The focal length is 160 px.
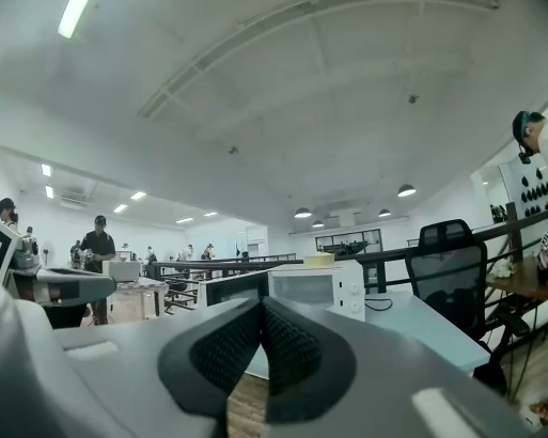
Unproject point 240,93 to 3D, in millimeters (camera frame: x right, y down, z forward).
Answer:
(-545, -2183, 2364)

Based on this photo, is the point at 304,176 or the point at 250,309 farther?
the point at 304,176

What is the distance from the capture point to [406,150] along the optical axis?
3.464 m

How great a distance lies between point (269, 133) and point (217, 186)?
5.736ft

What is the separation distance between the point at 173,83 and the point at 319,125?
9.243ft

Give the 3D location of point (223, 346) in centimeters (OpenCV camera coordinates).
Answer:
(-2.4, 6.3, 6.5)

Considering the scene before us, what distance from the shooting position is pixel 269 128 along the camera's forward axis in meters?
3.159

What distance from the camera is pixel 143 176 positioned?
2.388 m

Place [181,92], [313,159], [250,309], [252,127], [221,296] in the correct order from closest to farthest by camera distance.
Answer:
[250,309] < [221,296] < [181,92] < [252,127] < [313,159]

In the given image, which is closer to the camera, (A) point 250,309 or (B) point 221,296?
(A) point 250,309

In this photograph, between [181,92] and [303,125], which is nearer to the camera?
[181,92]

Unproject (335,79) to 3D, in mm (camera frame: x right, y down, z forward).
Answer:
(1071, -2330, 2151)

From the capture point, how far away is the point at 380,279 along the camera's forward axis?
1130 millimetres

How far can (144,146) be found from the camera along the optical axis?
2.338 m

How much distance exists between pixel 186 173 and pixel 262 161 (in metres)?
1.921

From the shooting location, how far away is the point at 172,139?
274.9 cm

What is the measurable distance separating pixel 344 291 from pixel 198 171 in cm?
358.2

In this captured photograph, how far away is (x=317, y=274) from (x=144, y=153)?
339.0 cm

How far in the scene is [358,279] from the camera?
65.6cm

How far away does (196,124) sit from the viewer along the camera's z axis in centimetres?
280.2

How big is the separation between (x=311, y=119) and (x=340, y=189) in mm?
2945

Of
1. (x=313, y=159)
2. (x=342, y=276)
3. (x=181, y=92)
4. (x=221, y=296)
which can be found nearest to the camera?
(x=221, y=296)

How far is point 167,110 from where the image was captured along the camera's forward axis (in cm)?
233.0
